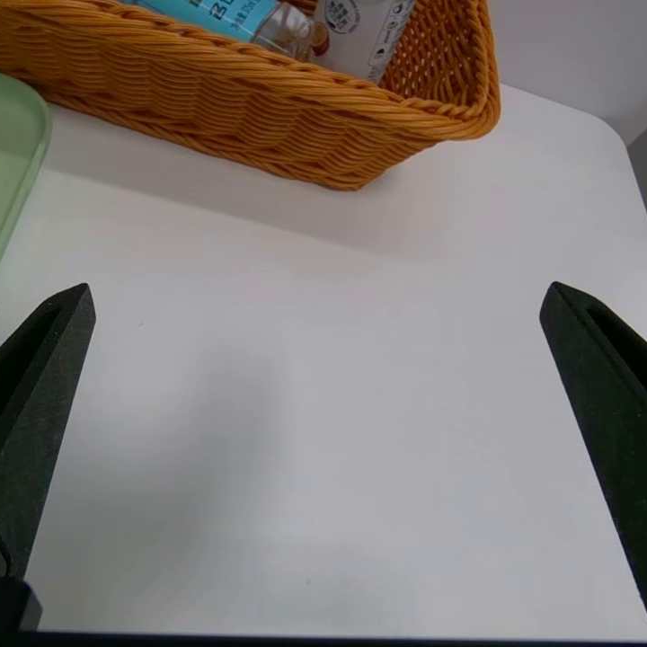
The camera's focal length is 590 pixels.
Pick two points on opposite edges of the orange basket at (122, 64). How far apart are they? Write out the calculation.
Real span ≈ 23.6 cm
Opposite edges: (42, 94), (499, 94)
Span in the image = 499 - 42 = 457 px
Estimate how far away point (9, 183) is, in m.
0.282
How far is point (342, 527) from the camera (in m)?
0.246
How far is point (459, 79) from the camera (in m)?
0.303
